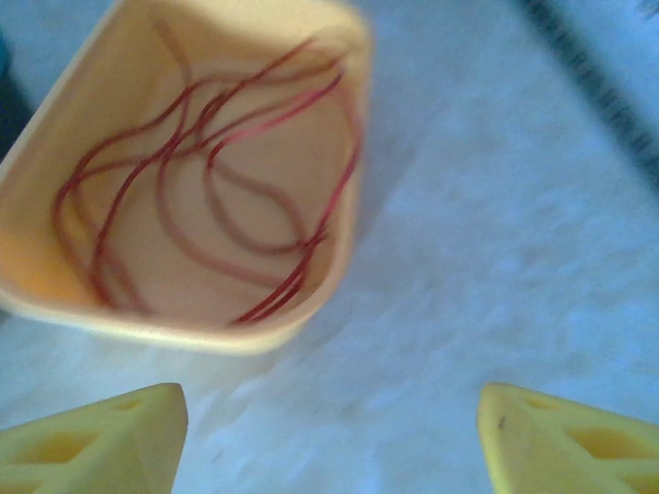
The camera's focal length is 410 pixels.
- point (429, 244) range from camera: 25.8 cm
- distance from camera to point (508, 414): 8.0 cm
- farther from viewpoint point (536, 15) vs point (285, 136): point (536, 15)
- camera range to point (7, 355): 20.5 cm
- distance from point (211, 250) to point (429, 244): 13.5 cm
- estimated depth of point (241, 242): 24.4 cm
